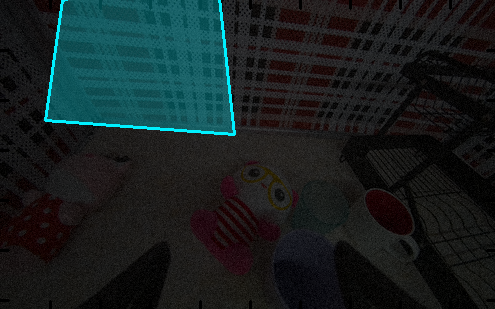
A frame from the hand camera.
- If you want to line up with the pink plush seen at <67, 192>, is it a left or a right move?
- Confirmed: left.
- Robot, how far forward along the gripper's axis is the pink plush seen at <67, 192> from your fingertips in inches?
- 5.9 inches in the pointing direction.
